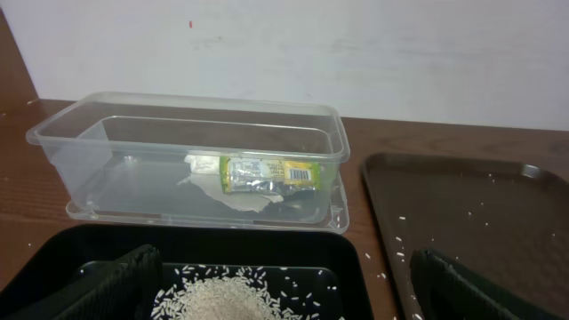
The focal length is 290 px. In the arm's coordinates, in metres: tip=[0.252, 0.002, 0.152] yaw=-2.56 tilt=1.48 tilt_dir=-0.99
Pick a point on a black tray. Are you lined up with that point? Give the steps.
Black tray: at (87, 244)
Where the gripper would land if it went straight down: below the image
Error right in the image ≈ -0.176 m
Error up in the image ≈ 0.120 m
Image right, in the arm's axes = (cos(yaw), sin(yaw)) = (cos(-2.56), sin(-2.56)) = (-0.836, -0.549)
Image up, in the arm's axes = (-sin(yaw), cos(yaw)) = (0.549, -0.836)
Move = error right * image right + error up * image up = -0.176 * (-0.836, -0.549) + 0.120 * (0.549, -0.836) = (0.213, -0.004) m
Target = tip + move = (0.252, 0.002) + (0.213, -0.004) = (0.465, -0.002) m
Length of the move = sqrt(0.213^2 + (-0.004)^2) = 0.213 m
Lined up (within 0.02 m)? 0.213 >= 0.02, so no
